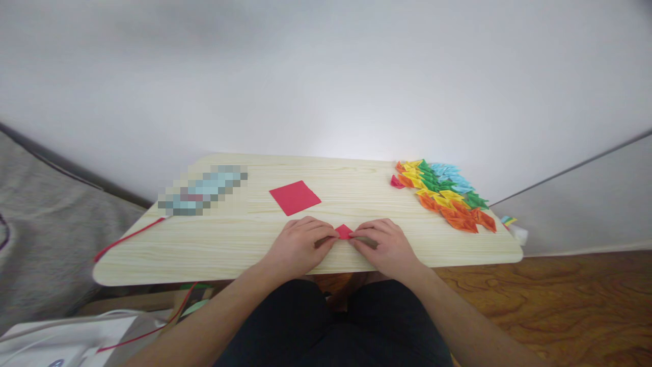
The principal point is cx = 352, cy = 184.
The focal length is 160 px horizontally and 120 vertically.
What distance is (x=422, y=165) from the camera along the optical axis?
21.22 inches

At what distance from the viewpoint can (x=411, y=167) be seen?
51.5 cm

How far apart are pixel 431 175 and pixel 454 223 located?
19.8 centimetres

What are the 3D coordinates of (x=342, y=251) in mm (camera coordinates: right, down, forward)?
(-19, 170, 309)

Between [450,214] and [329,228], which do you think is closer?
[329,228]

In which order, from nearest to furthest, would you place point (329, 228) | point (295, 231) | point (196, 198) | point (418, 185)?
1. point (295, 231)
2. point (329, 228)
3. point (196, 198)
4. point (418, 185)

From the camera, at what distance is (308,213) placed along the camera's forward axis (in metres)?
0.359

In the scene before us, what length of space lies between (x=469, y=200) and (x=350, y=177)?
345mm

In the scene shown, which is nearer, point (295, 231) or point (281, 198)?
point (295, 231)

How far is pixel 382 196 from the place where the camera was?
42.8 centimetres

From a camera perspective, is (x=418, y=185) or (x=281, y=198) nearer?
(x=281, y=198)

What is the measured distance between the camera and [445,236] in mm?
365

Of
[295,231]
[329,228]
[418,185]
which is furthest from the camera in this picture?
[418,185]

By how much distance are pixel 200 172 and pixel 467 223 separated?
0.637 m

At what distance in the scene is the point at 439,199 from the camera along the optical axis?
17.22 inches

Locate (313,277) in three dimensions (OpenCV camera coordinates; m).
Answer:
(-0.111, 0.341, 0.445)

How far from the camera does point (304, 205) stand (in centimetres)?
37.2

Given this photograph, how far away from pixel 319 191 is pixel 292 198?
69 mm

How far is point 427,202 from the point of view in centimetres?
42.3

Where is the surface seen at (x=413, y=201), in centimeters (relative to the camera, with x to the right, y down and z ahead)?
(16.2, 5.9, 43.3)

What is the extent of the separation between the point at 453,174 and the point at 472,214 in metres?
0.185

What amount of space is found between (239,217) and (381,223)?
0.950 feet

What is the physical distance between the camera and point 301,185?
1.350ft
